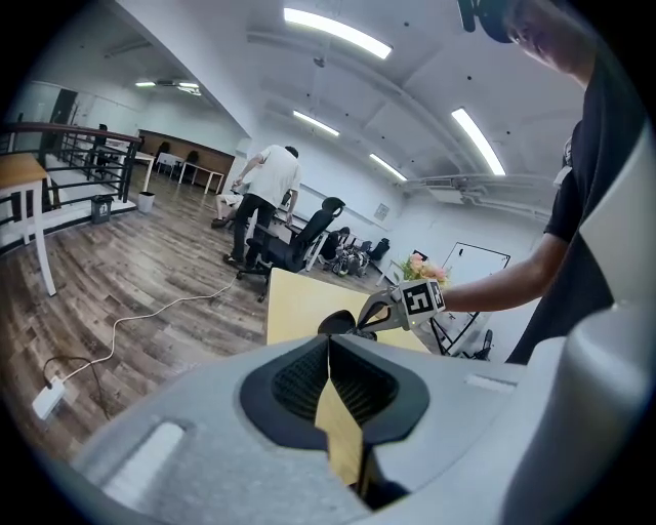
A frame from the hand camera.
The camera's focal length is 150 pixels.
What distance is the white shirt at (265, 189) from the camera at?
Looks like 1.58 metres.
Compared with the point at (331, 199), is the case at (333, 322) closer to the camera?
yes
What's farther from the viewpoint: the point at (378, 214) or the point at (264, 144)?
the point at (378, 214)
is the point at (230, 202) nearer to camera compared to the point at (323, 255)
yes
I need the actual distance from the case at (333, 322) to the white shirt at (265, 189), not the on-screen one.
About 1.68 metres.
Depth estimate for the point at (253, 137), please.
Estimated at 4.02 metres.
